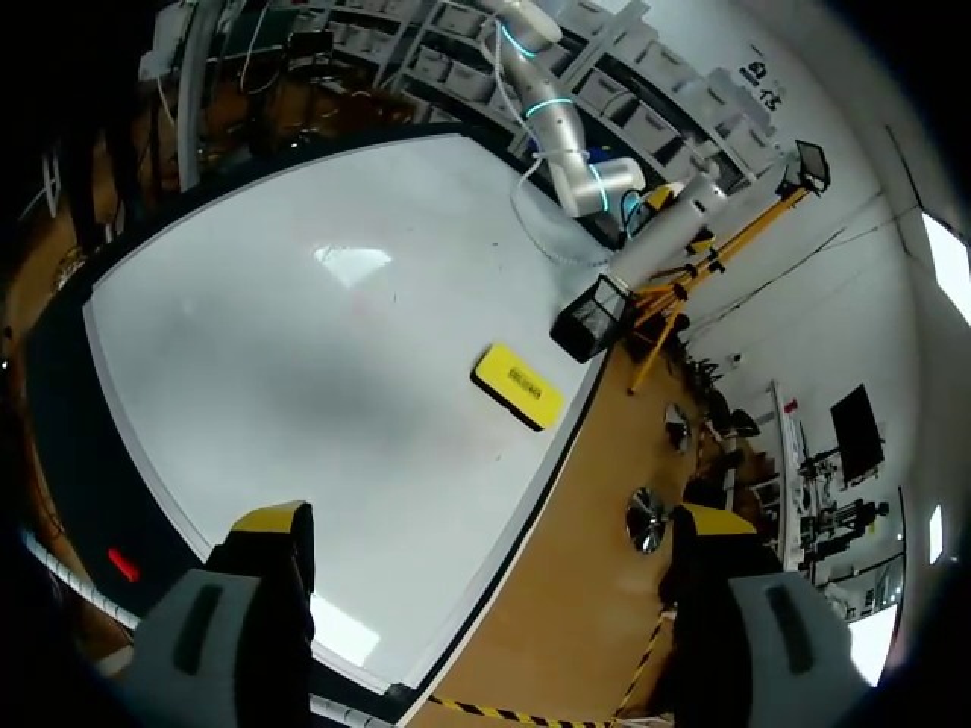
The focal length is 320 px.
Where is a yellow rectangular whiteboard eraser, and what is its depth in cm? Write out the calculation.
Location: (501, 372)
Edge pixels: (483, 358), (556, 420)
Apparent span = sqrt((556 - 483)**2 + (420 - 358)**2) = 96 px
Real span ~ 11.1 cm
Distance = focal length * real span / apparent span = 320 * 11.1 / 96 = 37.0 cm
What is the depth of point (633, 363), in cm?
200.6
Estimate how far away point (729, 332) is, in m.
2.182
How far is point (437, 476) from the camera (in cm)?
29.3
